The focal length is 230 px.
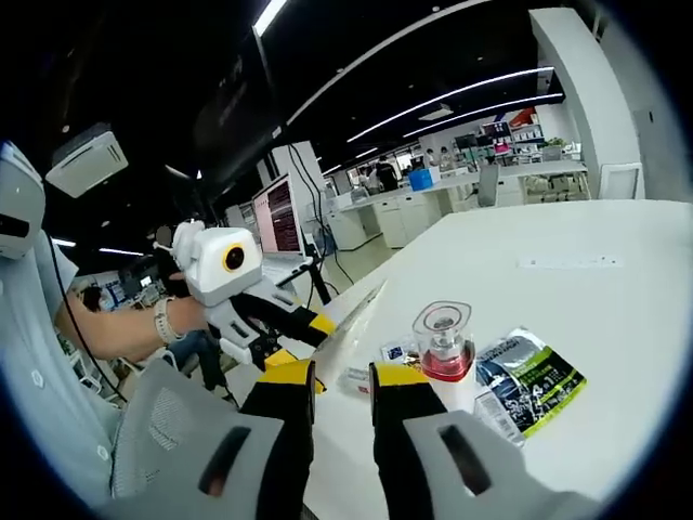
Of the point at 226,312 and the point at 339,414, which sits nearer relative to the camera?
the point at 226,312

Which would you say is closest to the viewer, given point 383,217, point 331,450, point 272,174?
point 331,450

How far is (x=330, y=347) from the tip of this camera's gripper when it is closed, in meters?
0.037

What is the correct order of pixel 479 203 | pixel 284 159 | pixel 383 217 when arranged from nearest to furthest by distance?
pixel 479 203 → pixel 383 217 → pixel 284 159

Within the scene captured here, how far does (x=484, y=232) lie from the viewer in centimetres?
67.0

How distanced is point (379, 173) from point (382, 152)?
1.178 m

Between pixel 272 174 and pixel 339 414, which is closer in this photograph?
pixel 339 414

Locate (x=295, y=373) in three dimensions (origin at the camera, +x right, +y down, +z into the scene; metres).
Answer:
(-0.023, 0.053, 0.095)

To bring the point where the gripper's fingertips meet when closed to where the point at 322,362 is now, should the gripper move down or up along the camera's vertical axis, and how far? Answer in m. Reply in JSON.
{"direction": "down", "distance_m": 0.020}

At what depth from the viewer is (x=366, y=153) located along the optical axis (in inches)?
206.16

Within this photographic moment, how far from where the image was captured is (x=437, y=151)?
495.6 centimetres

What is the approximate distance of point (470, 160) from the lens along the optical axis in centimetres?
452.4

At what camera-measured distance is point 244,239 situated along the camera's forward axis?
201mm

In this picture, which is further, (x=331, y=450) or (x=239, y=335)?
(x=331, y=450)

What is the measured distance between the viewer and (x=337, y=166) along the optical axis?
17.185 ft

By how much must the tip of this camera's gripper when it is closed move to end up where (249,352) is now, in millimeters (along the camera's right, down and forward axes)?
(-88, 20, 34)

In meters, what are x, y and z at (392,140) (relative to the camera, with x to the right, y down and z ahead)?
(1.235, -3.052, 5.171)

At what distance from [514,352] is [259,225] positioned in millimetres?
829

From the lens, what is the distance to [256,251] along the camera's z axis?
0.221 metres

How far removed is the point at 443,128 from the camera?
4.791 meters

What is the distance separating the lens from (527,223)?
0.582 m

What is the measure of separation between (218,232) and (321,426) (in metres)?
0.274

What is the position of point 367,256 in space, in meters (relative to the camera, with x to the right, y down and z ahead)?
(0.348, -0.051, 3.381)

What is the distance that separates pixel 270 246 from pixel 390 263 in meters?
0.410

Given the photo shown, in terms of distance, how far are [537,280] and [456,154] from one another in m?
5.648

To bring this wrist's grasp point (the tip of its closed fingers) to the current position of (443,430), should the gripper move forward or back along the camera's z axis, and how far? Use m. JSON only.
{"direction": "back", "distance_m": 0.077}

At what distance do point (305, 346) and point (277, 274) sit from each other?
8.49 inches
